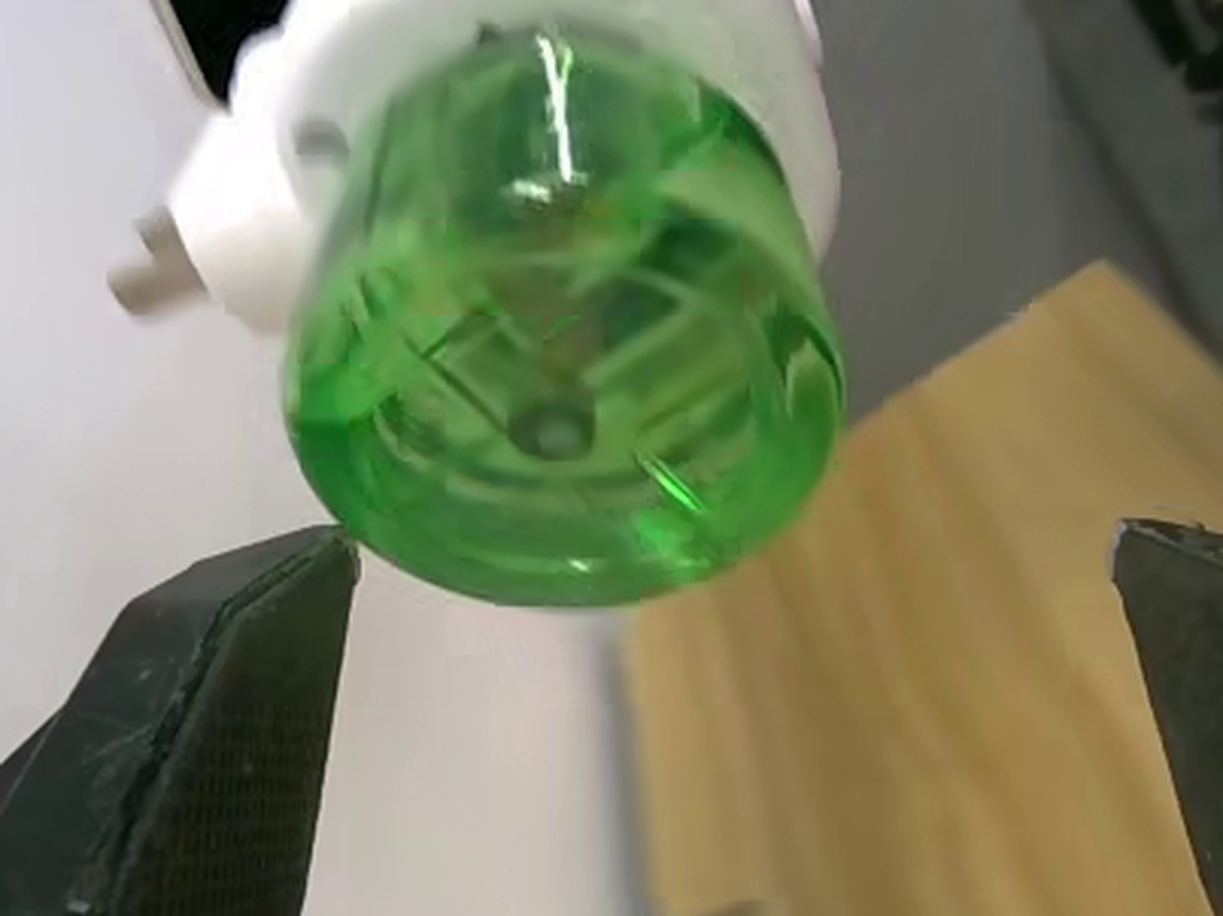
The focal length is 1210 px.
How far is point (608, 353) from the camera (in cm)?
9.8
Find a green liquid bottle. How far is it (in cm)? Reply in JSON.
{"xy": [562, 383], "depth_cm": 9.9}
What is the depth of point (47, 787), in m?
0.06
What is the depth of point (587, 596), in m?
0.11
